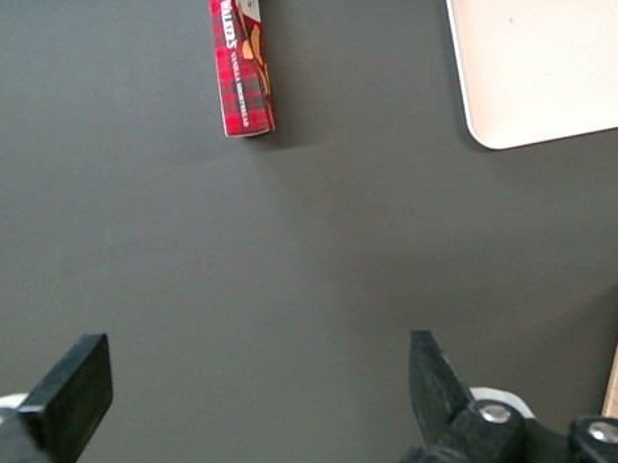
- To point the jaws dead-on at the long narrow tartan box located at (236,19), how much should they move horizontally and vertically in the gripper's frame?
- left 3.8 centimeters and up 13.8 centimeters
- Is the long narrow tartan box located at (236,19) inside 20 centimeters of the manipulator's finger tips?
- no
